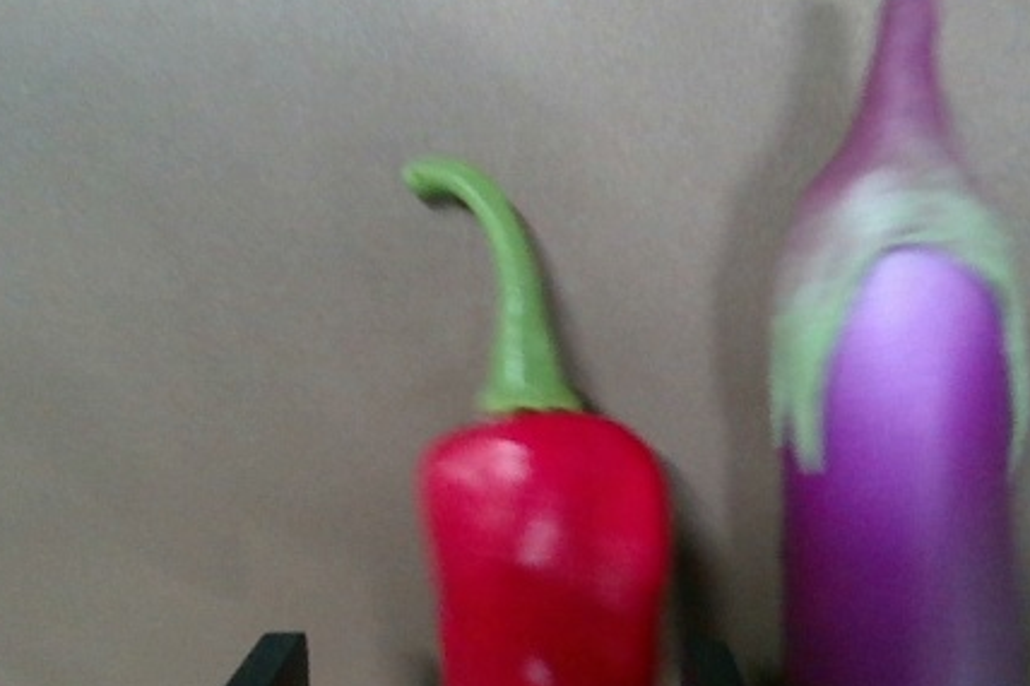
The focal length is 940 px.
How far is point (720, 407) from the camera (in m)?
0.17
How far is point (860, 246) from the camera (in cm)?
13.7
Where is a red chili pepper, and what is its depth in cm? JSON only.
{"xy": [537, 667], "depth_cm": 13.2}
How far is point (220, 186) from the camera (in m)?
0.17
